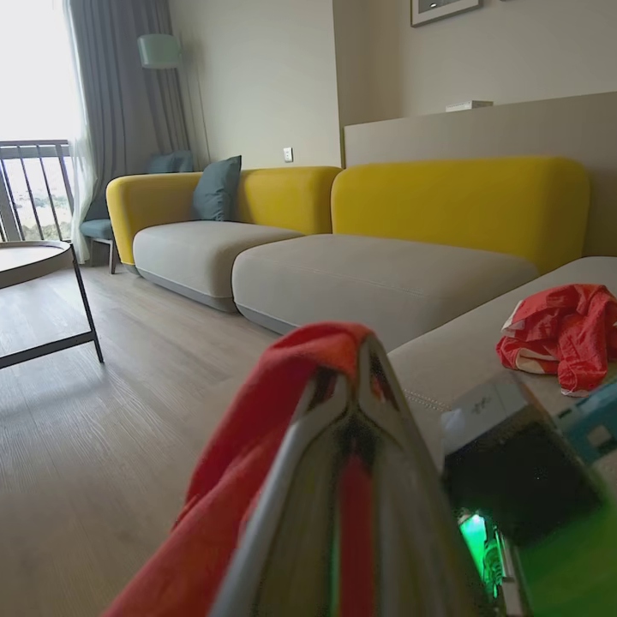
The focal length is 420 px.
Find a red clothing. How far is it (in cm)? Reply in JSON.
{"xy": [561, 339], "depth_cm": 57.2}
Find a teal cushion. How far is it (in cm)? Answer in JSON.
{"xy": [215, 194], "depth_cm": 246.4}
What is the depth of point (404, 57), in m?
2.211
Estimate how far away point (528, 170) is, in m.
1.338
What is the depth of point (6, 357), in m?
1.333
